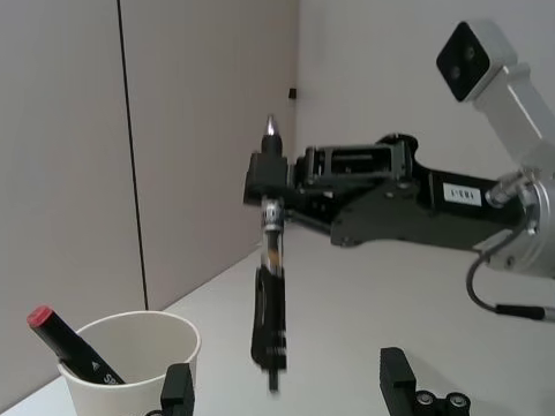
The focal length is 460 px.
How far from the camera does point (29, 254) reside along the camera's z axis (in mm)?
383

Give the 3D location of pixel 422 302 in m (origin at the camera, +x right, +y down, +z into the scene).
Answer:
(0.202, 0.132, 0.633)

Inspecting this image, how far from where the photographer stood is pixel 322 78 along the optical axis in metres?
0.802

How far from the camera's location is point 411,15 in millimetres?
716

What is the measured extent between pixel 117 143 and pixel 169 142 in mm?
81

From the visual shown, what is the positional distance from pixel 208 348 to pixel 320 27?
0.567 metres

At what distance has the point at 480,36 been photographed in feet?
0.989

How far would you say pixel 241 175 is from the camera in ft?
2.277

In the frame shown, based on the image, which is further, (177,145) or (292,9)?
(292,9)

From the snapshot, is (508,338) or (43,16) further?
(508,338)

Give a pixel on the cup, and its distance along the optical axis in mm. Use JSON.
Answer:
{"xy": [134, 400], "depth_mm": 249}

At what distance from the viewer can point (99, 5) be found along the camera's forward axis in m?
0.419

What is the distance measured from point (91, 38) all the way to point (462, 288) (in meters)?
0.589

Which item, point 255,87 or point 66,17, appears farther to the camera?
point 255,87

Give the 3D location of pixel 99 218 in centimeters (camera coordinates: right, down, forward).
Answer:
(-17.7, 1.0, 44.9)

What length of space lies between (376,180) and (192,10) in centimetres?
41.5

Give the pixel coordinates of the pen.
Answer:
[270, 296]

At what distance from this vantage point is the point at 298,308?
0.594 m

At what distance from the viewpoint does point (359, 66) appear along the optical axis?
769 millimetres
